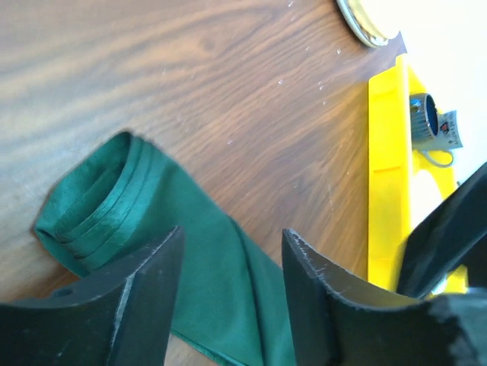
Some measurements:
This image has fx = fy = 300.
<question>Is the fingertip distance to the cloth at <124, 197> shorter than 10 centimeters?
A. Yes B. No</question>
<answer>A</answer>
